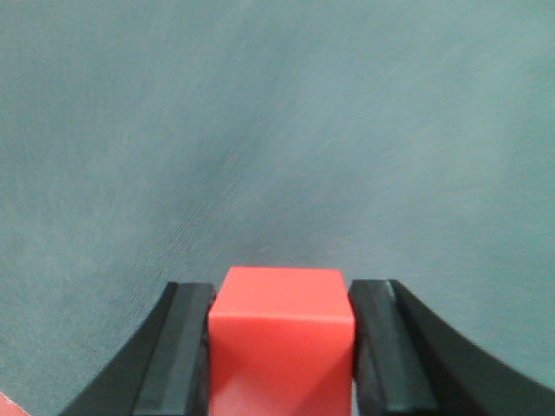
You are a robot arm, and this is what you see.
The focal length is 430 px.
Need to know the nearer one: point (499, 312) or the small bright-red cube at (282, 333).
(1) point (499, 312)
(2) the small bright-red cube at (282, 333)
2
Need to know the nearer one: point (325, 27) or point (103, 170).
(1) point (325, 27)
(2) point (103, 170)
2
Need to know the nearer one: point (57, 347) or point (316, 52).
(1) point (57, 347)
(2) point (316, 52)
1
